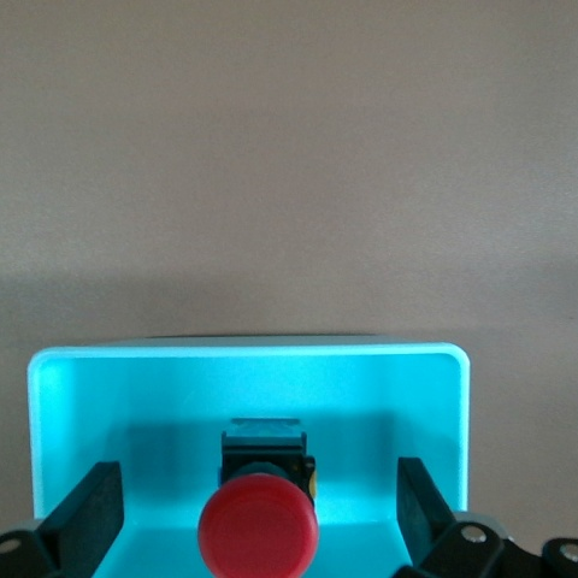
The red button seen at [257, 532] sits 1.0 in from the gripper's fingertips.
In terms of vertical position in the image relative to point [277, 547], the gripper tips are further up.
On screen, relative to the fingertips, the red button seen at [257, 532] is lower.
